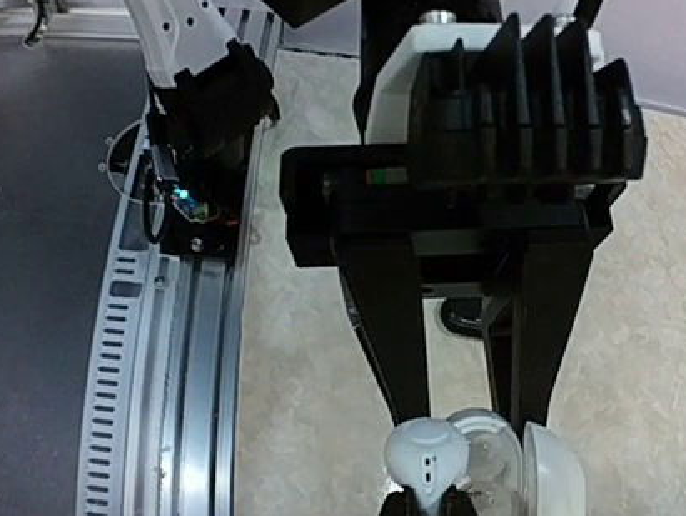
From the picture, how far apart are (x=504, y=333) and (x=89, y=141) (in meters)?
0.489

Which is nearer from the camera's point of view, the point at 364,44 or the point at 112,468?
the point at 364,44

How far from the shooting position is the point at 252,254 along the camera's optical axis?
511mm

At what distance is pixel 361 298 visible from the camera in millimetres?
148

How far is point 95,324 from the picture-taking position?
46.4 centimetres

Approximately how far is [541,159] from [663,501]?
53.1 centimetres

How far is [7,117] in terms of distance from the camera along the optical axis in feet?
1.739

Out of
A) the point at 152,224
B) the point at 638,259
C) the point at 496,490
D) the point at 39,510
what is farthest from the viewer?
the point at 638,259

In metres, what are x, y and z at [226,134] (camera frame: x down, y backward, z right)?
(-0.093, -0.424, -0.091)

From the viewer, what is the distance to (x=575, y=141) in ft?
0.246

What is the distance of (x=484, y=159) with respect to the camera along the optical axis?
0.256ft

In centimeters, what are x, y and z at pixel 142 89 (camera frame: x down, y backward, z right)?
(-17.5, -56.6, -21.7)

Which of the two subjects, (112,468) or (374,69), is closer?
(374,69)

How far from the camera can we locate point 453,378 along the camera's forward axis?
1.596ft

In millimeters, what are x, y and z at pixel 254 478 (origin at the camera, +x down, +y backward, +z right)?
(176, -433, -74)

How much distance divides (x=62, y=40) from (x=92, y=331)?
0.348 m

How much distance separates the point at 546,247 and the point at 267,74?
33.8 cm

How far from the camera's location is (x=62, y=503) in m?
0.400

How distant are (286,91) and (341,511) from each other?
0.416 meters

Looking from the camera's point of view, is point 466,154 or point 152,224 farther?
point 152,224

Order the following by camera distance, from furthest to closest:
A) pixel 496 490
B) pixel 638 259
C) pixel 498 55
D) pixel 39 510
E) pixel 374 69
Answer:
pixel 638 259
pixel 39 510
pixel 374 69
pixel 496 490
pixel 498 55

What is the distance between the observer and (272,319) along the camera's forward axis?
48.8cm

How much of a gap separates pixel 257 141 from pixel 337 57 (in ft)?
0.482
